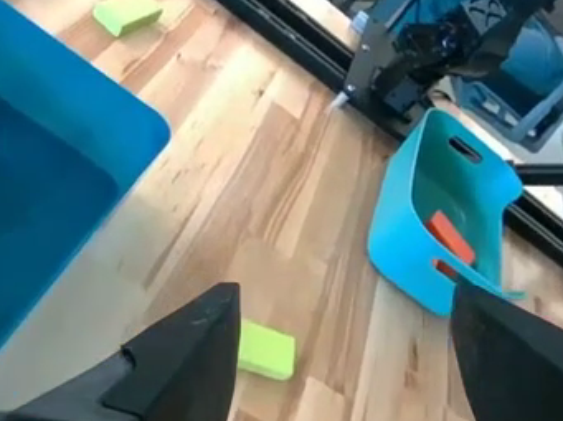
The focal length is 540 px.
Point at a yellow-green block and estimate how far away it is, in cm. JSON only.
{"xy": [264, 345], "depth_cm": 36.8}
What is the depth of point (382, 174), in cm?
58.7
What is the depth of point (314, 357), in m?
0.404
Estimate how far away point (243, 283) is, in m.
0.403
